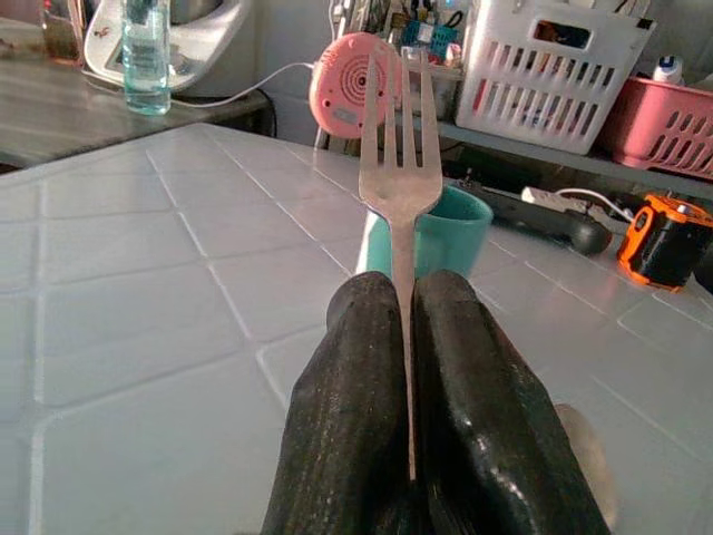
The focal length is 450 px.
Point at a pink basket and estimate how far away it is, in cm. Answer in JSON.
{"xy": [668, 117], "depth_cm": 65.0}
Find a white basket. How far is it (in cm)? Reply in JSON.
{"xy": [552, 74], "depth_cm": 65.2}
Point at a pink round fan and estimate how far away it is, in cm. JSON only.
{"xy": [347, 83], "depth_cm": 66.5}
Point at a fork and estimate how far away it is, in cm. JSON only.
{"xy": [401, 194], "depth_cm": 12.3}
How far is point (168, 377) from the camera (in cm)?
23.4
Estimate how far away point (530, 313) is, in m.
0.383
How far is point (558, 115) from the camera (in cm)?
67.6
